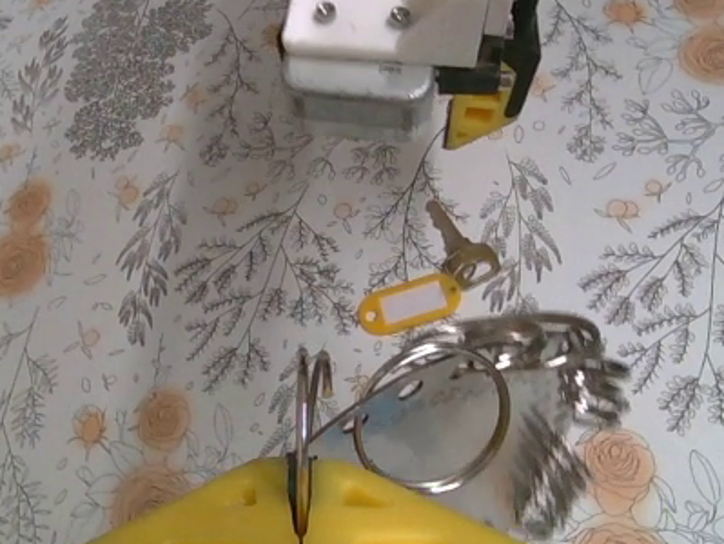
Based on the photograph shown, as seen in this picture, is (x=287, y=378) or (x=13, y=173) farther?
(x=13, y=173)

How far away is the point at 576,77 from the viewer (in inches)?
15.19

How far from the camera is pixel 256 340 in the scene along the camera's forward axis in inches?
13.63

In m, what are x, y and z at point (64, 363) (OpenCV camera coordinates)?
(-0.155, 0.048, 0.357)

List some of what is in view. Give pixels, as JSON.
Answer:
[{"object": "keyring", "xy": [527, 340]}]

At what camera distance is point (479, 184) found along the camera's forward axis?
366 millimetres

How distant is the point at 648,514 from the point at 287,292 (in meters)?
0.18

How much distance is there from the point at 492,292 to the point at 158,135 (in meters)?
0.22

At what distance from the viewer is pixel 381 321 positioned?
338mm

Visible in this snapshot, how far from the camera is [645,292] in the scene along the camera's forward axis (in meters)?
0.33

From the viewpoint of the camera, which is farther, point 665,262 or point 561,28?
point 561,28

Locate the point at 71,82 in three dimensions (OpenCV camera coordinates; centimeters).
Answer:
(-19.6, -12.8, 45.5)

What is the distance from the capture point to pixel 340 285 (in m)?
0.35

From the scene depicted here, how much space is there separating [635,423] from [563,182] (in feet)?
0.40

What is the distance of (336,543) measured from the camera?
0.234 ft

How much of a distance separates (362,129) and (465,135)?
0.322 ft

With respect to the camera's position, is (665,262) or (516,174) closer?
(665,262)

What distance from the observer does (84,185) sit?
1.346ft
